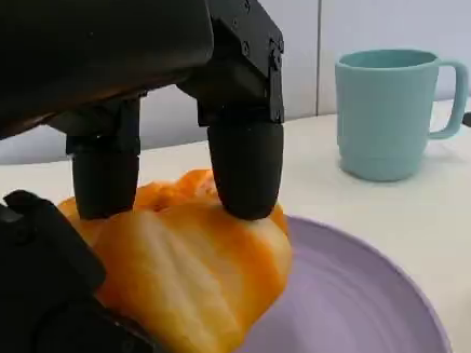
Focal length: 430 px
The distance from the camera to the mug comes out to 12 inches.
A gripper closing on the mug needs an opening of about 4 inches.
